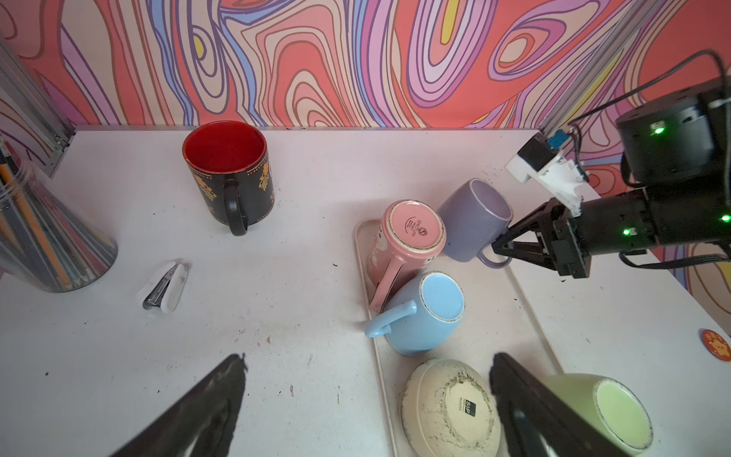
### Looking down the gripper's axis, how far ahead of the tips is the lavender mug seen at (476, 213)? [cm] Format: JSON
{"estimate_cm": 24.9}

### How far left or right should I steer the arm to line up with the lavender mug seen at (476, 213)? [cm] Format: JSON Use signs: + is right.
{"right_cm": 14.9}

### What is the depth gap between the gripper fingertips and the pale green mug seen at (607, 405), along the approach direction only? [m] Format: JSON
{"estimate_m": 0.091}

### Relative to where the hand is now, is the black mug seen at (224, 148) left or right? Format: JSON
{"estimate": "left"}

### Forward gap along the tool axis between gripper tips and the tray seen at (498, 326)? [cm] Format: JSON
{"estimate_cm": 22.6}

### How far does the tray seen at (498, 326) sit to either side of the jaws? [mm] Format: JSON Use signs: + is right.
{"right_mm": 208}

